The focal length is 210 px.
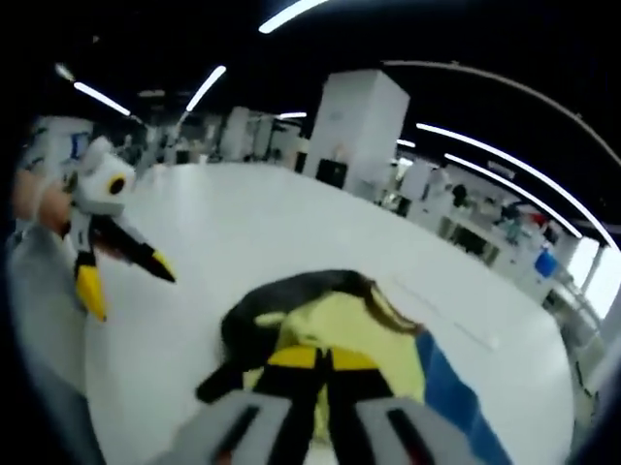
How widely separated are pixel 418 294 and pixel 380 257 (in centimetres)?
15.4

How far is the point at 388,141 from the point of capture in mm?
2760

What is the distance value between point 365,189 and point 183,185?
2603 mm

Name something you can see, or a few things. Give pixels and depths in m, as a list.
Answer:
- yellow cloth (340,325): 0.272 m
- blue template (441,387): 0.190 m

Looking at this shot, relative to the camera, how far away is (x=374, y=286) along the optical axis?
347 millimetres

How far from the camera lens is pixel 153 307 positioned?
204 mm

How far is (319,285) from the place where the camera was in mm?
321

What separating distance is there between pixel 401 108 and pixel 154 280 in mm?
3684

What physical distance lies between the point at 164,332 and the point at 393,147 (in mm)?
3541

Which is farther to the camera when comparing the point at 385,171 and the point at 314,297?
the point at 385,171

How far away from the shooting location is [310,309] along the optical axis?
279 mm

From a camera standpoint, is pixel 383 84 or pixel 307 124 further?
pixel 307 124

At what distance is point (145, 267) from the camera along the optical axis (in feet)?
0.634

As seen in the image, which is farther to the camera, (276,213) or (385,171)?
(385,171)

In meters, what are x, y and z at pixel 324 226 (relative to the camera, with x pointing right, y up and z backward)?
(0.015, 0.072, -0.623)

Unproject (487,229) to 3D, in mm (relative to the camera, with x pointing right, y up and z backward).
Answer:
(2710, 334, -2453)

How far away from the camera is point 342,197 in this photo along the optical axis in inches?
43.23

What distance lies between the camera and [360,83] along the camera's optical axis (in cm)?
216.6
